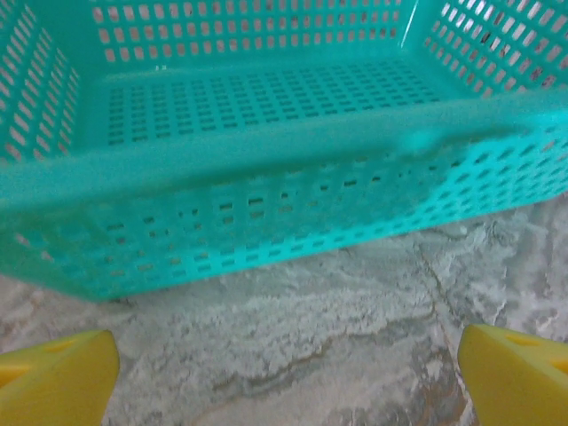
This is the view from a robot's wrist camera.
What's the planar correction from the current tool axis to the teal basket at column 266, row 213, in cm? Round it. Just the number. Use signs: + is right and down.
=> (-1, -2)
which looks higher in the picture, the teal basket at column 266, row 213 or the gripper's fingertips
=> The teal basket at column 266, row 213.
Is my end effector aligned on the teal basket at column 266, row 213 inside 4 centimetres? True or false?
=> True.
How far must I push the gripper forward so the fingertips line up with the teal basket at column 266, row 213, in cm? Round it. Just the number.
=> 3
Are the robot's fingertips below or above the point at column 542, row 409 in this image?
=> Above.
